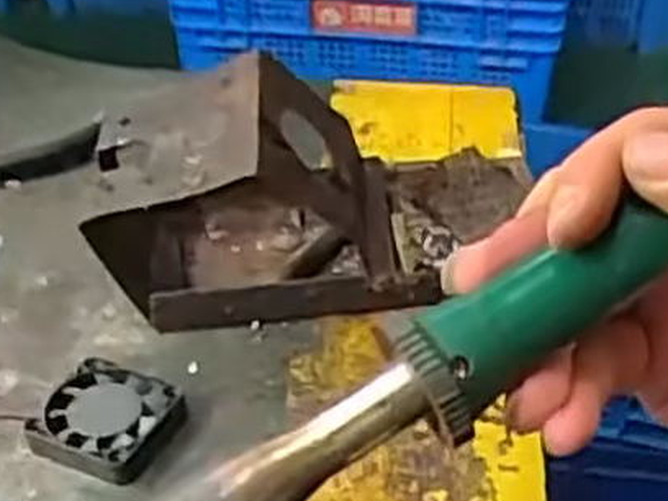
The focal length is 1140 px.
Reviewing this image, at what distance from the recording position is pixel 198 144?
1.348ft

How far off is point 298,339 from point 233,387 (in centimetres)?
3.5

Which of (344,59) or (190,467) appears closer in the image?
(190,467)

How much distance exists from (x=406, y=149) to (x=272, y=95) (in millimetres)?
135

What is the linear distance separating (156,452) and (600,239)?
194 mm

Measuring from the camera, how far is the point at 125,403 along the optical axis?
0.396 m

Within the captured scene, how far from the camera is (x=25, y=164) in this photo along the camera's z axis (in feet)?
1.704

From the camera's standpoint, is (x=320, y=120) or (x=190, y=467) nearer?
(x=190, y=467)

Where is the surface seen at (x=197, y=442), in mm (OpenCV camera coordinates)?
(-47, 66, 392)

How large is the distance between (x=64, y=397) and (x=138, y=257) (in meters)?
0.105

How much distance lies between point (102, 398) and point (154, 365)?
0.087 ft

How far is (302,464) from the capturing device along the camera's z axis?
24.3 centimetres

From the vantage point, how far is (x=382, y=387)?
24.8 cm

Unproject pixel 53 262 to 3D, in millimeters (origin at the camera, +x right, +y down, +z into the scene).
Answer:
(-110, 6, 469)

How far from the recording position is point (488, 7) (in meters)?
1.585

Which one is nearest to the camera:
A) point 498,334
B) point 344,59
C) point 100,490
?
point 498,334

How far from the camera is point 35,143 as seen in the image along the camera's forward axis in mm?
529

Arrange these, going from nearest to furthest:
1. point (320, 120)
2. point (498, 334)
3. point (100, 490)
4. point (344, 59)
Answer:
point (498, 334)
point (100, 490)
point (320, 120)
point (344, 59)

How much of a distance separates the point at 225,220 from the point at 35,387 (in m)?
0.107

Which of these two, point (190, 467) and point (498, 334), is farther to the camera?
point (190, 467)

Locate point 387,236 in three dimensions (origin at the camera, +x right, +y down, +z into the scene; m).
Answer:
(0.022, -0.005, 0.466)

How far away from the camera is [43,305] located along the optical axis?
45.1cm

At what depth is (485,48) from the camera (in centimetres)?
162.3
